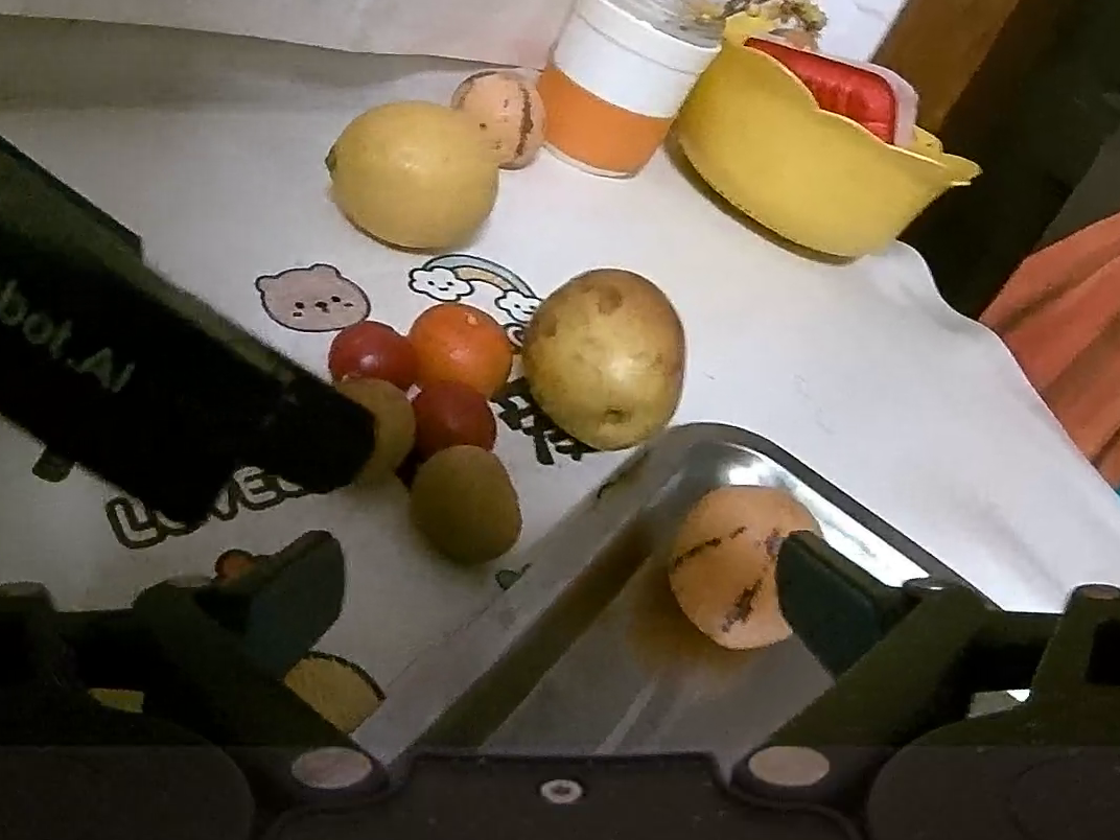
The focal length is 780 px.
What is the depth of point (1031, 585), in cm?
29.9
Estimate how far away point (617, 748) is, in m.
0.17
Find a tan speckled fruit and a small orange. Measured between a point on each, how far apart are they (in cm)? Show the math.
Tan speckled fruit: pixel (723, 556), depth ≈ 19.6 cm
Small orange: pixel (462, 344), depth ≈ 22.7 cm
Offset across the image ≈ 9.0 cm
Depth offset = 22.7 - 19.6 = 3.1 cm
Total distance = √(offset across the image² + depth offset²) = √(9.0² + 3.1²) = 9.5 cm
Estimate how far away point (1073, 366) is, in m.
0.68
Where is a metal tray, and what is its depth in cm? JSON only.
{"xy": [584, 655], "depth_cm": 18.7}
